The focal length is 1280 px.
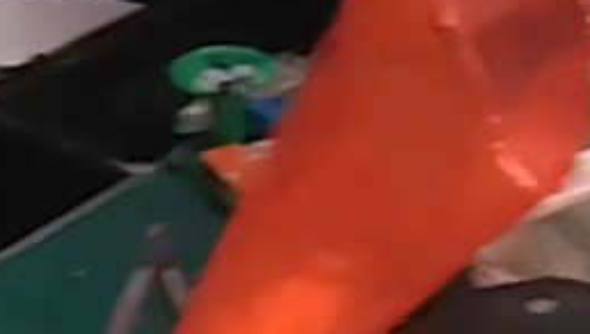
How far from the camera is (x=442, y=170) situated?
0.570 meters

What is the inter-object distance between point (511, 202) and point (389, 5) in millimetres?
125

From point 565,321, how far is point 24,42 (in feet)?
3.268

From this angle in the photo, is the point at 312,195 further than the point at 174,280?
No

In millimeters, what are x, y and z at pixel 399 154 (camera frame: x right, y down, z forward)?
(48, -6, 587)

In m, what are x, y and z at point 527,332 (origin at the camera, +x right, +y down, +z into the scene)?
(0.122, 0.087, 0.677)

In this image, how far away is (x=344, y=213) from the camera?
2.013 ft

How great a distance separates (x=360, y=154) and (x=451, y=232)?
0.061m

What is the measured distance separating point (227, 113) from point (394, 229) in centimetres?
34.9

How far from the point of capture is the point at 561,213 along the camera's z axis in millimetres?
733

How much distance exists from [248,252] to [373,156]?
0.102 meters

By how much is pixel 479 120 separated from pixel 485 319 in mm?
179

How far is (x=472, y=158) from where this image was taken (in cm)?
55.7

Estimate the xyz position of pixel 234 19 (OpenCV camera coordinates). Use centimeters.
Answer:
(-7.3, -17.9, 155.2)

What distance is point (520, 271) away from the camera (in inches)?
29.49

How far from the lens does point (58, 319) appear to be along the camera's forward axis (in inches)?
30.45

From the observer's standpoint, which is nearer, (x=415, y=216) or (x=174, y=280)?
(x=415, y=216)

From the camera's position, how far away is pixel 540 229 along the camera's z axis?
0.741 m

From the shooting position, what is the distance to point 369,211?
0.604 metres

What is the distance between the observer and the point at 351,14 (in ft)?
2.125
